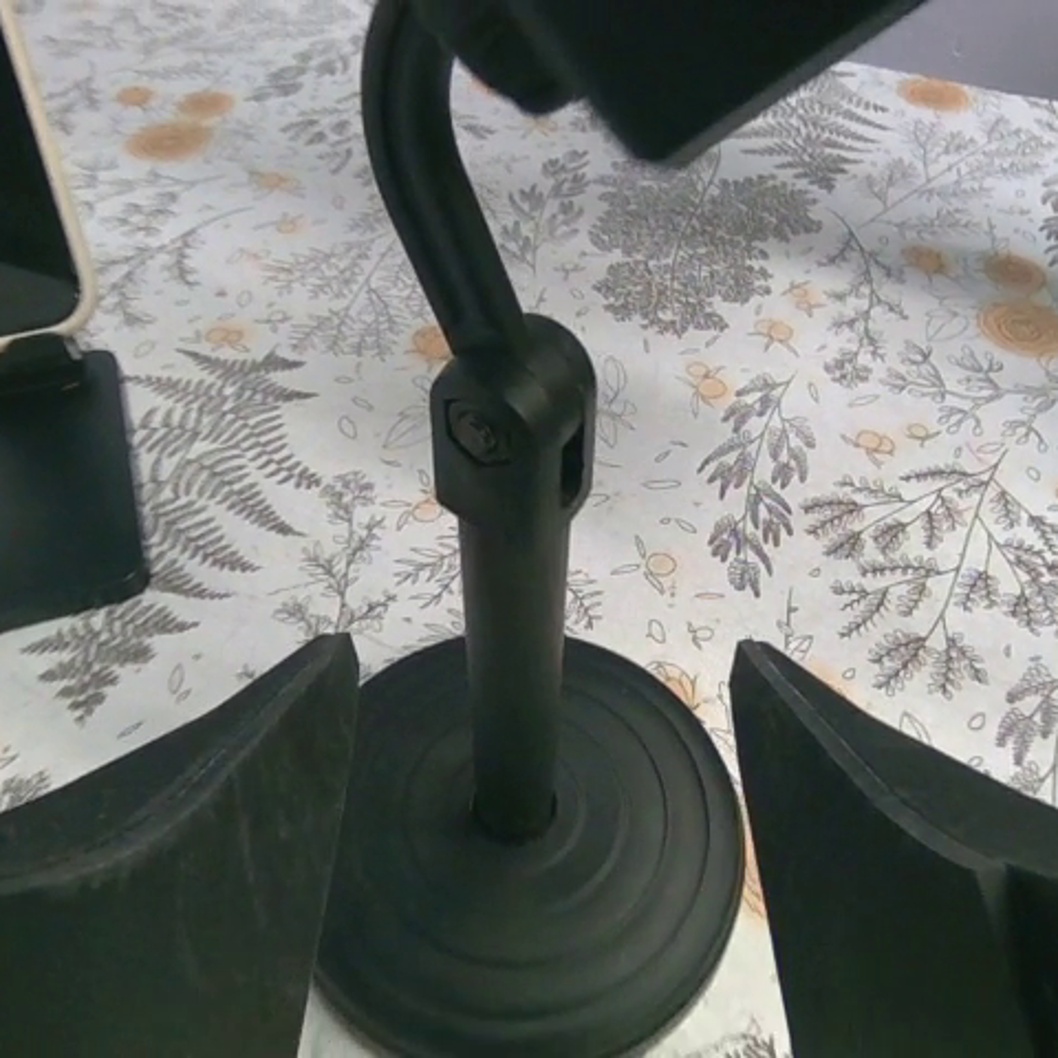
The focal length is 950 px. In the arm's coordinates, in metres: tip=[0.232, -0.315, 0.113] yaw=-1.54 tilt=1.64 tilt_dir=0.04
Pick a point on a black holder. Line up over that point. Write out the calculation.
Black holder: at (534, 887)
Where the gripper would land: (535, 898)
Error right in the picture ≈ -0.001 m
Error up in the picture ≈ 0.002 m
Picture right, in the arm's axes = (cos(yaw), sin(yaw)) = (cos(-1.54), sin(-1.54)) = (0.031, -1.000)
Picture up, in the arm's axes = (-sin(yaw), cos(yaw)) = (1.000, 0.031)
Move = error right * picture right + error up * picture up = -0.001 * (0.031, -1.000) + 0.002 * (1.000, 0.031) = (0.002, 0.001) m
New position = tip + move = (0.232, -0.315) + (0.002, 0.001) = (0.234, -0.314) m
Length of the move = sqrt(0.002^2 + 0.001^2) = 0.002 m
Lined up to begin with (within 0.02 m)? 0.002 < 0.02, so yes
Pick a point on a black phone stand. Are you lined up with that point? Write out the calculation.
Black phone stand: at (23, 556)
Where the gripper would land: (535, 898)
Error right in the picture ≈ -0.155 m
Error up in the picture ≈ 0.100 m
Picture right, in the arm's axes = (cos(yaw), sin(yaw)) = (cos(-1.54), sin(-1.54)) = (0.031, -1.000)
Picture up, in the arm's axes = (-sin(yaw), cos(yaw)) = (1.000, 0.031)
Move = error right * picture right + error up * picture up = -0.155 * (0.031, -1.000) + 0.100 * (1.000, 0.031) = (0.095, 0.158) m
New position = tip + move = (0.232, -0.315) + (0.095, 0.158) = (0.327, -0.157) m
Length of the move = sqrt(0.095^2 + 0.158^2) = 0.184 m
Lined up (within 0.02 m)? 0.184 >= 0.02, so no
